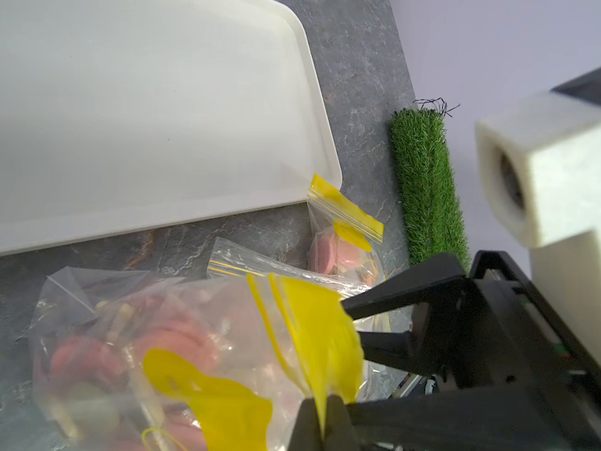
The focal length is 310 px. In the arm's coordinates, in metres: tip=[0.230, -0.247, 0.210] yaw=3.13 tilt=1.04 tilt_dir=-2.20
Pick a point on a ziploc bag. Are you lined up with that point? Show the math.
Ziploc bag: at (349, 234)
Spot straight below the gripper: (128, 378)
Error right in the image ~ 0.189 m
Error up in the image ~ 0.133 m
Image right, in the arm's axes = (cos(yaw), sin(yaw)) = (cos(3.13), sin(3.13)) = (-1.000, 0.012)
Image up, in the arm's axes = (-sin(yaw), cos(yaw)) = (-0.012, -1.000)
Move = error right * image right + error up * image up = 0.189 * (-1.000, 0.012) + 0.133 * (-0.012, -1.000) = (-0.191, -0.131) m
Target = tip + move = (0.230, -0.247) + (-0.191, -0.131) = (0.039, -0.378) m
Length of the move = sqrt((-0.191)**2 + (-0.131)**2) = 0.232 m
Lined up (within 0.02 m)? 0.232 >= 0.02, so no
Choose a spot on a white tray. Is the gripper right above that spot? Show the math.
White tray: at (86, 101)
Spot straight below the gripper: (128, 378)
Error right in the image ~ -0.061 m
Error up in the image ~ 0.181 m
Image right, in the arm's axes = (cos(yaw), sin(yaw)) = (cos(3.13), sin(3.13)) = (-1.000, 0.012)
Image up, in the arm's axes = (-sin(yaw), cos(yaw)) = (-0.012, -1.000)
Move = error right * image right + error up * image up = -0.061 * (-1.000, 0.012) + 0.181 * (-0.012, -1.000) = (0.059, -0.182) m
Target = tip + move = (0.230, -0.247) + (0.059, -0.182) = (0.289, -0.429) m
Length of the move = sqrt(0.059**2 + (-0.182)**2) = 0.191 m
Lined up (within 0.02 m)? 0.191 >= 0.02, so no
